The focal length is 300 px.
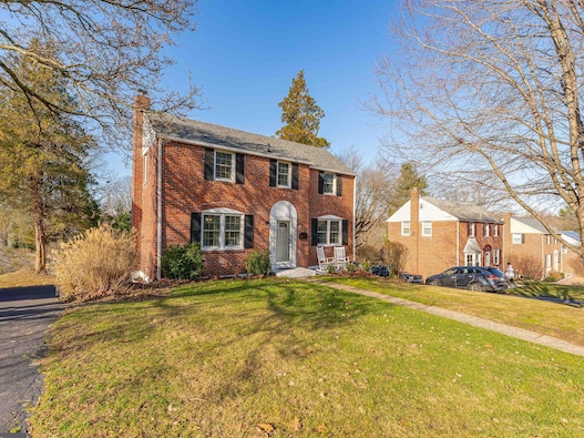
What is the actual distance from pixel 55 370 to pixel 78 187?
16.2 meters

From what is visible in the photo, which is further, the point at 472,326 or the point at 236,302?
the point at 236,302

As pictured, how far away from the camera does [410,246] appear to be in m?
26.5

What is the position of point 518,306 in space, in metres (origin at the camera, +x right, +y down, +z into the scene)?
(6.30, 2.44, 8.00)

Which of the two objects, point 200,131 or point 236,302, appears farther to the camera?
point 200,131

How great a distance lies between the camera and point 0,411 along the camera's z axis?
10.3 ft

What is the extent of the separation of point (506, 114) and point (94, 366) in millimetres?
8830

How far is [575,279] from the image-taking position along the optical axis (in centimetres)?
3330

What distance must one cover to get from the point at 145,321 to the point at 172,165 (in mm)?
7320

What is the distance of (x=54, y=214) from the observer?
16886mm

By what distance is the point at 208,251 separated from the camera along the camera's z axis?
41.1 feet

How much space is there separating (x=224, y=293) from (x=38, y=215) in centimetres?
1383

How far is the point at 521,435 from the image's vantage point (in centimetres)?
272

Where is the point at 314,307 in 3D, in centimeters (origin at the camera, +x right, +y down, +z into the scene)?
(56, 219, 729)

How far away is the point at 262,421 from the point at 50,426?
198 cm

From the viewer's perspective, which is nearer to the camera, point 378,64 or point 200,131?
point 378,64

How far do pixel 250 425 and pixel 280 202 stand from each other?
12.0m

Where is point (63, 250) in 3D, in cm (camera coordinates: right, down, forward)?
(-665, 92, 898)

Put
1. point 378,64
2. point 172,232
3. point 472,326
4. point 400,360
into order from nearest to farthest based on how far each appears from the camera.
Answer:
1. point 400,360
2. point 472,326
3. point 378,64
4. point 172,232

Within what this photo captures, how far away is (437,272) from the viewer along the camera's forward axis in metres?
24.7

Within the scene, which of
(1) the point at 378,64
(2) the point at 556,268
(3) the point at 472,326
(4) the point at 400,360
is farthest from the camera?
(2) the point at 556,268

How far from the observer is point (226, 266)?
12.8 meters

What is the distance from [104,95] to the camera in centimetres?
737
